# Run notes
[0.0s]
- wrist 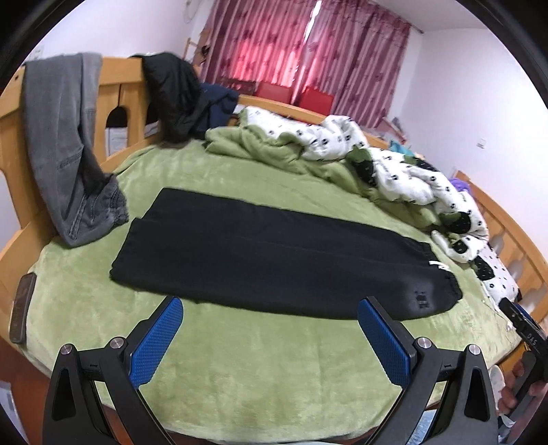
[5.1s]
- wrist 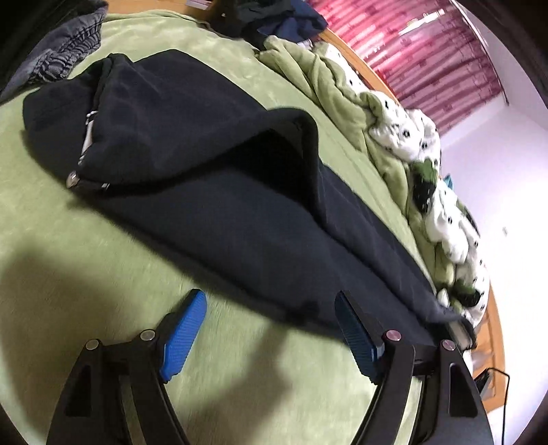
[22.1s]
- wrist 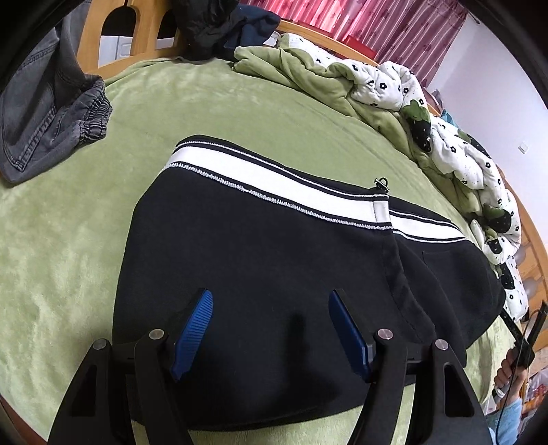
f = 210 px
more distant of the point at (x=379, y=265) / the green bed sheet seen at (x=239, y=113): the green bed sheet seen at (x=239, y=113)
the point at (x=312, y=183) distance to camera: 21.9 cm
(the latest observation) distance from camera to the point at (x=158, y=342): 6.5 cm
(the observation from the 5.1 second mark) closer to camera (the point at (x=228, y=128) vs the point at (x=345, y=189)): the point at (x=228, y=128)
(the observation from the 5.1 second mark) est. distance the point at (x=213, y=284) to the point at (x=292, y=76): 59.1 cm
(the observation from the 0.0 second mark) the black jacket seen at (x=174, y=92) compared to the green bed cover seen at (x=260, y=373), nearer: the green bed cover
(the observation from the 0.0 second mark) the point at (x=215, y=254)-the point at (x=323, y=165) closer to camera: the point at (x=215, y=254)
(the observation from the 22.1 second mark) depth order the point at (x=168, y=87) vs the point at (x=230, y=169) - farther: the point at (x=168, y=87)
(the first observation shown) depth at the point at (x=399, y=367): 6.1 cm
